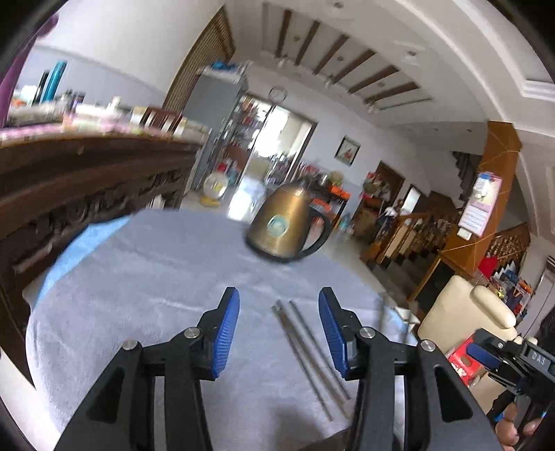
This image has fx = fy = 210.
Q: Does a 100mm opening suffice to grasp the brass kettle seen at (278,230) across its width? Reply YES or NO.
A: NO
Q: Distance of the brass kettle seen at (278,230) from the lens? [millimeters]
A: 553mm
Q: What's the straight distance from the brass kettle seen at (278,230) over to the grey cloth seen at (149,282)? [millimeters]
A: 344mm
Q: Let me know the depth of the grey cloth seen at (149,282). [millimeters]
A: 301mm
